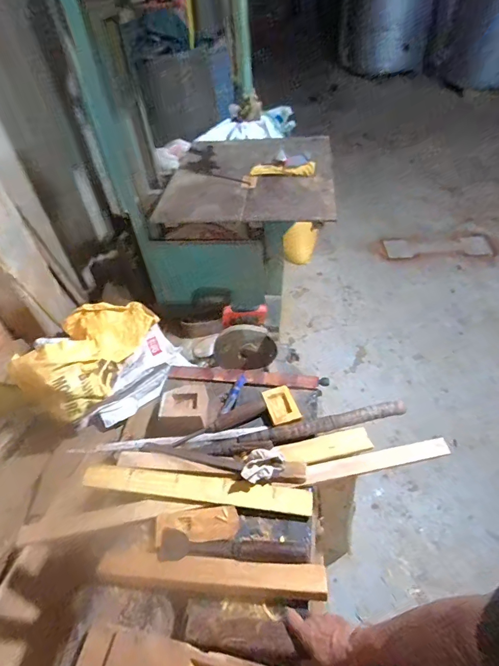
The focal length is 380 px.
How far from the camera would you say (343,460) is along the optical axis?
2.585 ft

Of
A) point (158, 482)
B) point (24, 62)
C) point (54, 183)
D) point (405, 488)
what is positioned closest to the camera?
point (158, 482)

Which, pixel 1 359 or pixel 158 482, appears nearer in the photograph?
pixel 158 482

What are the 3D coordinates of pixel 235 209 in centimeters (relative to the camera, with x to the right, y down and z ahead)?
(-5.3, -48.7, 149.1)

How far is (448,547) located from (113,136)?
6.522 ft

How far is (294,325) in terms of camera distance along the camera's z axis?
2.183 m

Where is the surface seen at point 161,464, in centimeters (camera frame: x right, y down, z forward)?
(-18.5, 27.7, 80.2)

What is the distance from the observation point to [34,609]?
94.8 centimetres

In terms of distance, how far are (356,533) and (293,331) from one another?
1.115m

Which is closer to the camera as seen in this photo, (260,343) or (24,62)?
(260,343)

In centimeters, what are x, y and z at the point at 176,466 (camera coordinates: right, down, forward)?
(-15.3, 28.1, 79.8)

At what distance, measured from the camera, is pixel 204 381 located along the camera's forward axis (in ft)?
3.105

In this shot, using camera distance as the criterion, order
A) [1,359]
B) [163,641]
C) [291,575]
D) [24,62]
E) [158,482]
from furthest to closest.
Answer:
[24,62], [1,359], [158,482], [291,575], [163,641]

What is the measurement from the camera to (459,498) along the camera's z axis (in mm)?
1410

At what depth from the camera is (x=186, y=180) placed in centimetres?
160.8

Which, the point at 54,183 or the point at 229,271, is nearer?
the point at 229,271

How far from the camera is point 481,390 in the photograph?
169.1cm

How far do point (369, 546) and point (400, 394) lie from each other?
60.5 cm

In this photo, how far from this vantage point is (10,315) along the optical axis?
5.184ft

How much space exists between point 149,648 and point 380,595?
36.71 inches

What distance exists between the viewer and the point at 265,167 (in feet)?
5.446

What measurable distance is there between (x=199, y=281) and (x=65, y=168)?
1068 millimetres

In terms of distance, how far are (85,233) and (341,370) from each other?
5.764 feet
